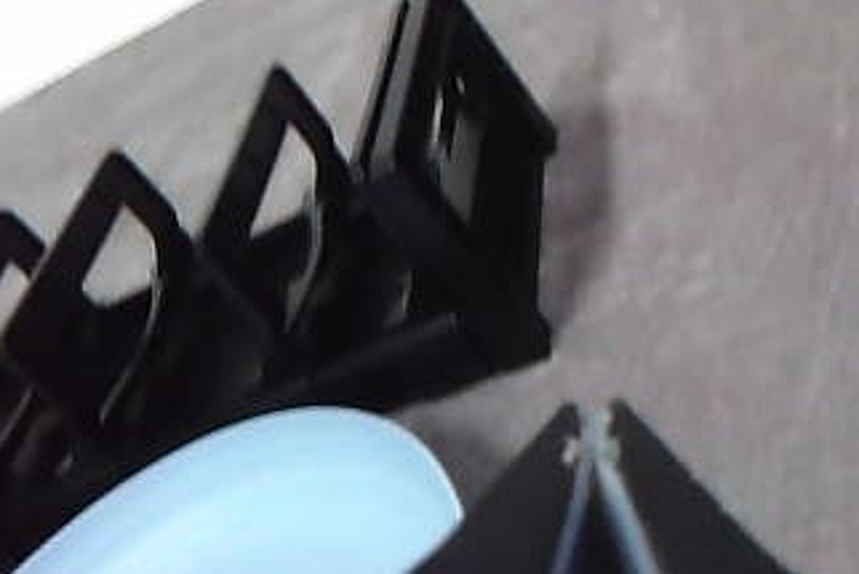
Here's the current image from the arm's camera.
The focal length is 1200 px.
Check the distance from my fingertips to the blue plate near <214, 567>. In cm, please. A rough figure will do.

24 cm

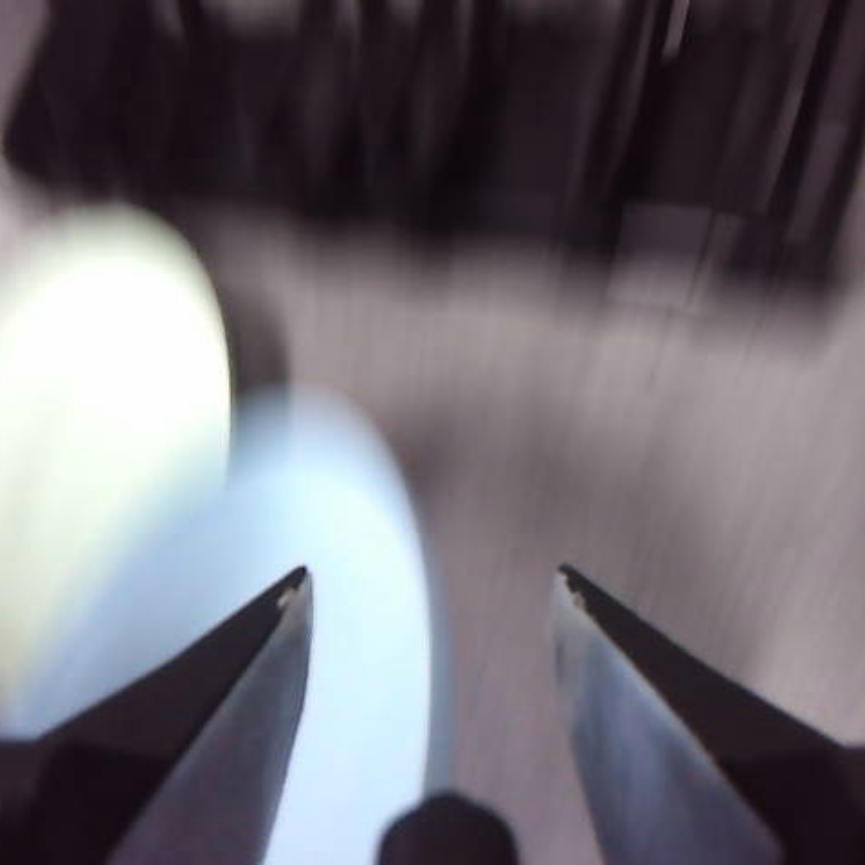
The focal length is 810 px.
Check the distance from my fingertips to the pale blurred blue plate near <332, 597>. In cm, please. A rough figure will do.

19 cm

